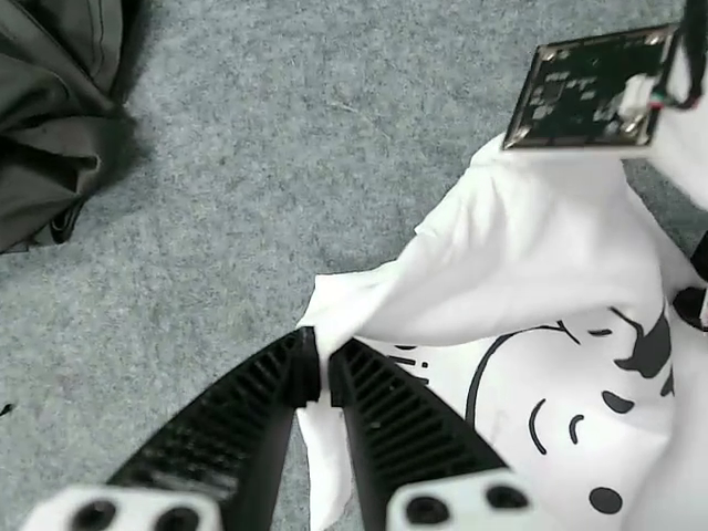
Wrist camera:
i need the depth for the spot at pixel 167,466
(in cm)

8.3

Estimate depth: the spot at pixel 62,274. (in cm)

25.5

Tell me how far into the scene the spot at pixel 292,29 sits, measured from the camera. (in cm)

24.8

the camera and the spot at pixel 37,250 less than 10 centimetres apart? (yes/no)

No

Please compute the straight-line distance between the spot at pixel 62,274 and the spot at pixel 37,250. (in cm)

1.9

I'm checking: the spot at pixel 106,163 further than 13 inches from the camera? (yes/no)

No

